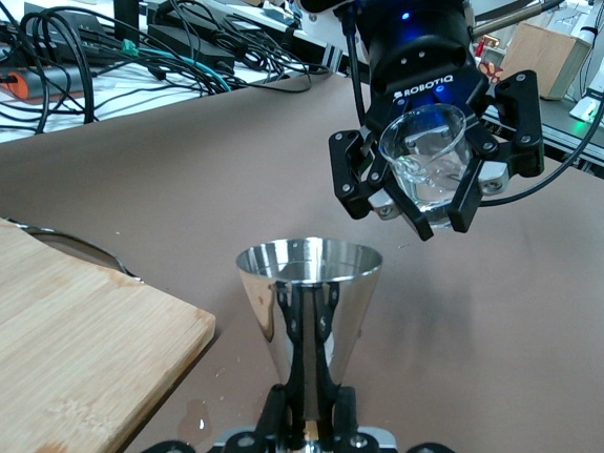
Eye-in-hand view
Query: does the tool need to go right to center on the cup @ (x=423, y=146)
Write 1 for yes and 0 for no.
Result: 1
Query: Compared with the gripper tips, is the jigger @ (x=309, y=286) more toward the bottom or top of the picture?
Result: top
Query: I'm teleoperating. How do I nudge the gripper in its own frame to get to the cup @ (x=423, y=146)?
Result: right by 0.064 m, up by 0.123 m and forward by 0.102 m
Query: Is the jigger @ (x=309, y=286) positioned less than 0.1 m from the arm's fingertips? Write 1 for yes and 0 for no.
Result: 1
